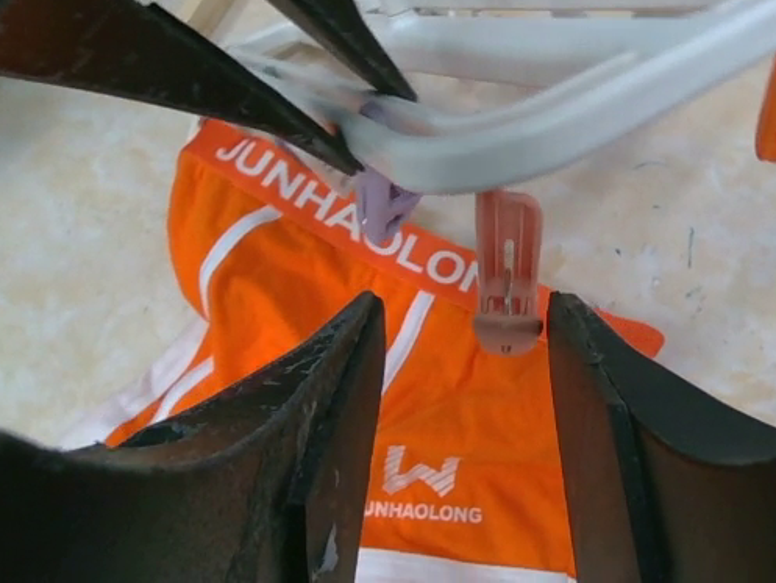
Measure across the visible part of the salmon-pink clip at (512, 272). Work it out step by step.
Actual size ≈ 1.4 cm
Edge pixels: (480, 272), (537, 272)
Apparent size = 537 - 480 = 57 px
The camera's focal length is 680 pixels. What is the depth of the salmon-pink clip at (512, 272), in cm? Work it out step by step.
Depth = focal length * actual size / apparent size = 680 * 1.4 / 57 = 16.7 cm
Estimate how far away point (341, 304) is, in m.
0.347
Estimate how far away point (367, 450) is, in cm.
12.5
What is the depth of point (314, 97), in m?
0.211
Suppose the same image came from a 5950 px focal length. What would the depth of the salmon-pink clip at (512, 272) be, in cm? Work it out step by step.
Depth = focal length * actual size / apparent size = 5950 * 1.4 / 57 = 146.1 cm
